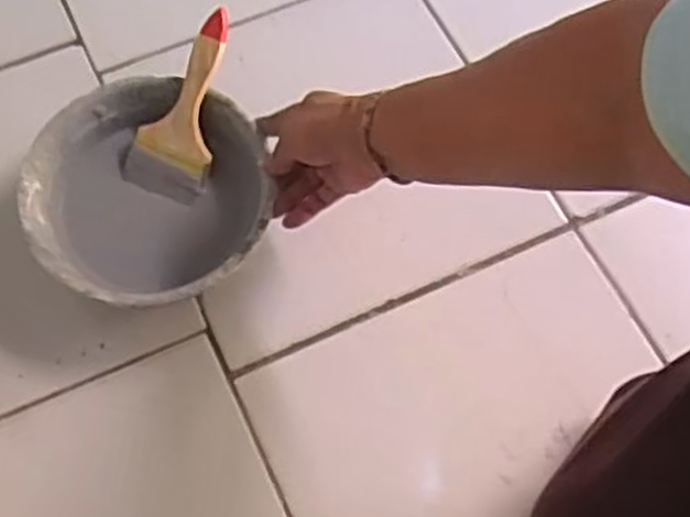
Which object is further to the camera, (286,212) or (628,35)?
(286,212)

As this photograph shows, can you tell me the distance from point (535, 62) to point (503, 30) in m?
0.390

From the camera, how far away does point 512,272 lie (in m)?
0.703

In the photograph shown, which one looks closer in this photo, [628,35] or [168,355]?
[628,35]

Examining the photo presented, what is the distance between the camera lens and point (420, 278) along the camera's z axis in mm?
715

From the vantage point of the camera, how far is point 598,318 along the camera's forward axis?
0.684 meters

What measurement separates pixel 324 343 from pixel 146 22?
40.6 cm

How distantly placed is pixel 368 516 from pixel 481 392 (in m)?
0.129

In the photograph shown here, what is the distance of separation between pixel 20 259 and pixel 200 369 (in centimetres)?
18.3

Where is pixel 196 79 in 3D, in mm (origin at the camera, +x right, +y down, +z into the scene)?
(-120, -144, 678)

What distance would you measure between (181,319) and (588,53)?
37.7 cm

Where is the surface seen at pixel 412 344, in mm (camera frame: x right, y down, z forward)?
(53, 69, 673)

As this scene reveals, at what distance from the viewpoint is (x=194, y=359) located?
672 mm

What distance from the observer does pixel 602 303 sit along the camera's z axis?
2.269 feet

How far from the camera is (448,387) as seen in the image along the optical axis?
26.08 inches

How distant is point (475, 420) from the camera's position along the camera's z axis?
2.140ft

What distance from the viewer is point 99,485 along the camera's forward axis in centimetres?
64.2

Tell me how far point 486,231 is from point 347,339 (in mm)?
152

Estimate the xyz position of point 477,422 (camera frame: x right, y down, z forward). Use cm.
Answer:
(10.1, 12.6, 65.2)

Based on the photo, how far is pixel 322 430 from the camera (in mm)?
651
